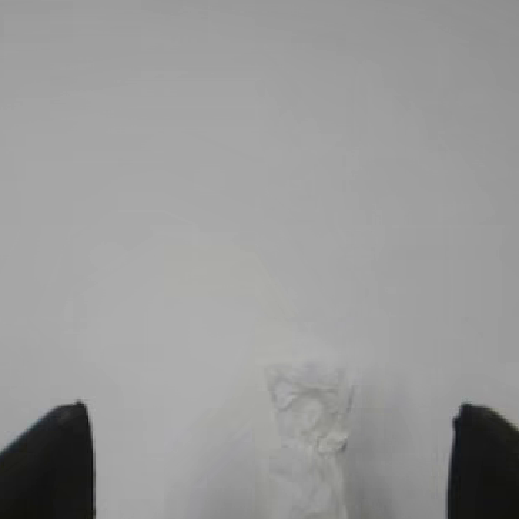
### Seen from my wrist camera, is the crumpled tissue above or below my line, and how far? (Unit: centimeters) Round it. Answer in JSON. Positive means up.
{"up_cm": -13}

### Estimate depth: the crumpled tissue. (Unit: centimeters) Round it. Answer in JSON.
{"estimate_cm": 34}

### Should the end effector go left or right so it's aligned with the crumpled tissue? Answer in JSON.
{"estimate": "right"}

